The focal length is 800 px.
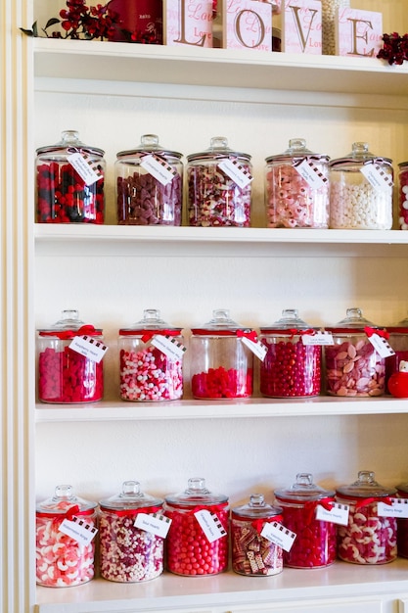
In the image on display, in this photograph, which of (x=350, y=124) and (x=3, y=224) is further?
(x=350, y=124)

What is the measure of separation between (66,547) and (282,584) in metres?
0.49

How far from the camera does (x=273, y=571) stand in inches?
72.5

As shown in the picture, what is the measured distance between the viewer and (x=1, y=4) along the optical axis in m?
1.71

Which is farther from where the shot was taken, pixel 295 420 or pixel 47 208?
pixel 295 420

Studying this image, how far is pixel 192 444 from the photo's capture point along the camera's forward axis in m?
2.04

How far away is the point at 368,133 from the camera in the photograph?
2117mm

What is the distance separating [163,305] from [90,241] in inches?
11.4

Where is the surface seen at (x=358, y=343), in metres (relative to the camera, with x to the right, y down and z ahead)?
(0.37, 0.09, 1.93)

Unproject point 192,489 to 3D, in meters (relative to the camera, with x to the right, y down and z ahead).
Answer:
(-0.03, 0.43, 1.90)

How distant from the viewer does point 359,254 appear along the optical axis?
6.89 ft

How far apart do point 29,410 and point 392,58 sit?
1.16 meters

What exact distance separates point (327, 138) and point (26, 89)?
31.9 inches

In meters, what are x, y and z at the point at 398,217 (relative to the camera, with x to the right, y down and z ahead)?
(0.50, -0.23, 2.04)

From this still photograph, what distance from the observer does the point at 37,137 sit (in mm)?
1958

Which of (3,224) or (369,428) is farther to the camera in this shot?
(369,428)

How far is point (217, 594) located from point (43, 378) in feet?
2.01

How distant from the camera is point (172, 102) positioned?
203 cm

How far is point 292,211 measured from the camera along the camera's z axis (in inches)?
72.4

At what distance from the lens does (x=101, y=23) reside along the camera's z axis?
175 centimetres

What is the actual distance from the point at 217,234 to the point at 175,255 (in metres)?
0.26
